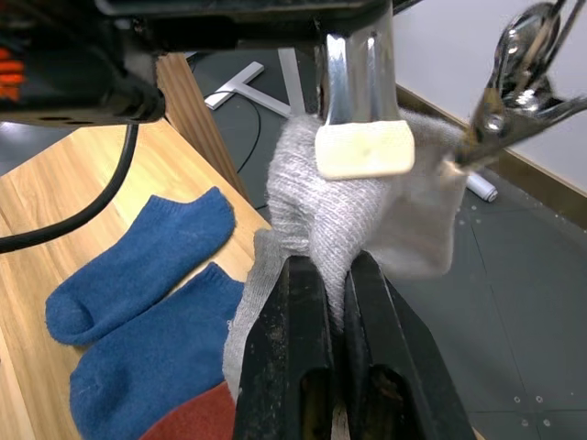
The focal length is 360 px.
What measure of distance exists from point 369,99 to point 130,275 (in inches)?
11.63

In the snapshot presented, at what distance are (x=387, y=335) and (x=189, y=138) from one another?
0.411 meters

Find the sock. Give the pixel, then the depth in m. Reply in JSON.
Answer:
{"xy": [366, 220], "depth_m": 0.082}

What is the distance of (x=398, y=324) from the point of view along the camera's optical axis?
0.216ft

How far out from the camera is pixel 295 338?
63mm

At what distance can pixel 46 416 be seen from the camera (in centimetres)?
26.8

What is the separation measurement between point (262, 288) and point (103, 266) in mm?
273

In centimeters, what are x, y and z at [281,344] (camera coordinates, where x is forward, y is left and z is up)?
(6.3, 0.3, -2.2)

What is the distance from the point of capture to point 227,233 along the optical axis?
0.329 metres

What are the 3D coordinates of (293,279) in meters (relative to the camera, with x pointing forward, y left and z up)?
(0.074, 0.000, -0.012)

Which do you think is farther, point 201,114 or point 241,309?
point 201,114

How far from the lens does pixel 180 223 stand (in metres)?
0.337

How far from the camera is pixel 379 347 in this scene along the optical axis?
0.062 m

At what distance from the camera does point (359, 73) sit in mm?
82

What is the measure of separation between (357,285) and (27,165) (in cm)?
50.8

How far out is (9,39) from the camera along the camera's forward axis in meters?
0.067

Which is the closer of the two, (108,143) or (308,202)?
(308,202)
